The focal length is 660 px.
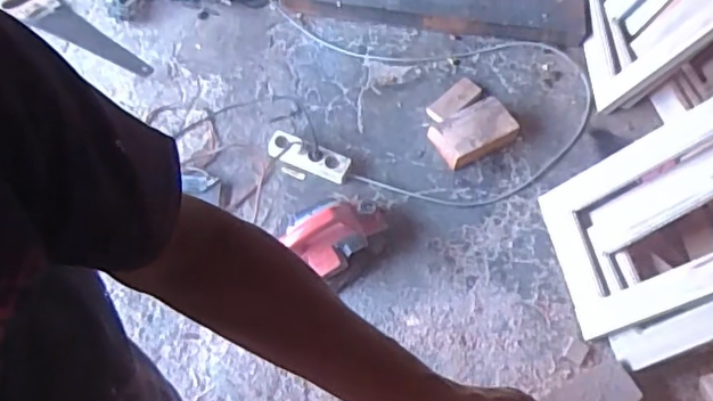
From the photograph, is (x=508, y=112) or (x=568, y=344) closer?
(x=568, y=344)

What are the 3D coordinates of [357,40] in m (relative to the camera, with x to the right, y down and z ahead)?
(0.002, -0.434, 1.782)

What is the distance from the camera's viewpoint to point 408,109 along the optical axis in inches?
65.24

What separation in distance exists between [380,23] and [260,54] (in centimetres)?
34.0

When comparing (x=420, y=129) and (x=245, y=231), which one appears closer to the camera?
(x=245, y=231)

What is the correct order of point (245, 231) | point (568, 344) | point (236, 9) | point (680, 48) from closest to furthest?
point (245, 231) < point (568, 344) < point (680, 48) < point (236, 9)

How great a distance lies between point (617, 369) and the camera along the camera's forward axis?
1338 millimetres

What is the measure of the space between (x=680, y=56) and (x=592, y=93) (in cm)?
22.9

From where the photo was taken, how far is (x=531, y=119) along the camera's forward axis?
165.0 centimetres

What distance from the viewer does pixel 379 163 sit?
5.180 feet

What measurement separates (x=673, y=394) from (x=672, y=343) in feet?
0.438

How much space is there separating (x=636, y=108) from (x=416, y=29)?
0.607 m

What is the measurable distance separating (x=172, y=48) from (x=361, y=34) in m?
0.506

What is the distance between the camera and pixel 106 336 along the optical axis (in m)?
0.582

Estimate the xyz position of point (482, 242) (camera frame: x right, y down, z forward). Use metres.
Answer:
(0.288, 0.095, 1.502)

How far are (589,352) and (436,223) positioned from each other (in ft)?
1.388

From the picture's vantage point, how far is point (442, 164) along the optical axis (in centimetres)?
158.9

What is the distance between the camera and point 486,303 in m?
1.435

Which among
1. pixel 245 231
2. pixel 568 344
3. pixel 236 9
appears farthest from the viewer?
pixel 236 9

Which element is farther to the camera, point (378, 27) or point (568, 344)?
point (378, 27)

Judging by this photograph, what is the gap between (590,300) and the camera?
4.617 ft

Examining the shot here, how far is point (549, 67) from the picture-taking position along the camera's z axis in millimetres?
1756

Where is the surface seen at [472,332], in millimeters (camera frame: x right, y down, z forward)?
(248, 282, 1408)
